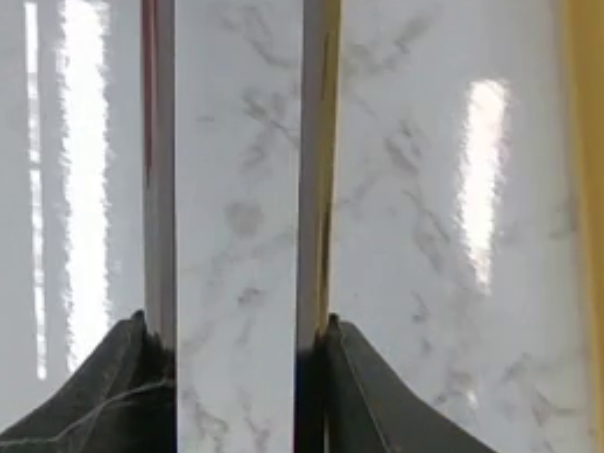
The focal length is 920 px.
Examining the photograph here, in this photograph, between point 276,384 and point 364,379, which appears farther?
point 276,384

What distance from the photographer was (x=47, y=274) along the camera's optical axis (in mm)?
341

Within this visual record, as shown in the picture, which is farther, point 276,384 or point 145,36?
point 276,384

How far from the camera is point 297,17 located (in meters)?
0.305

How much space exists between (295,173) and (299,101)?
26mm

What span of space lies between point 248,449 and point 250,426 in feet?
0.034

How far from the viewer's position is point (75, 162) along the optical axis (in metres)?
0.327

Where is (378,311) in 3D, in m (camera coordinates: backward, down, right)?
(-0.334, 0.031, 0.028)

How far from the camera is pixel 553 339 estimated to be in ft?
1.088

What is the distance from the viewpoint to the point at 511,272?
326 mm

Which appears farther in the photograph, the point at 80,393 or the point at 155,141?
the point at 155,141

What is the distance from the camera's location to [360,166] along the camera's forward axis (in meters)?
0.319

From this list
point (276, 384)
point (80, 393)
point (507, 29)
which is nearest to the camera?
point (80, 393)

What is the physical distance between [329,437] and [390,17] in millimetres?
205

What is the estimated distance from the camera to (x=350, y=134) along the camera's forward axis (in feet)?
1.037

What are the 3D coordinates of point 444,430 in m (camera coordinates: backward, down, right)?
(-0.099, 0.022, 0.015)

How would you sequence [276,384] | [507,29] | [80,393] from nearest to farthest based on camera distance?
[80,393]
[507,29]
[276,384]

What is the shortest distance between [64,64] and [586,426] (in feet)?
0.754

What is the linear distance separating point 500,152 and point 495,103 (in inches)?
0.66

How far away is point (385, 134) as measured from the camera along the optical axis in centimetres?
31.5

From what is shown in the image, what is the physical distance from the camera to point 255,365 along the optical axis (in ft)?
1.131

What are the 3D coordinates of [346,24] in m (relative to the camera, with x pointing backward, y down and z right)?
(-0.305, -0.067, 0.015)

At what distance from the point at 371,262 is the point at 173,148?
0.268 feet
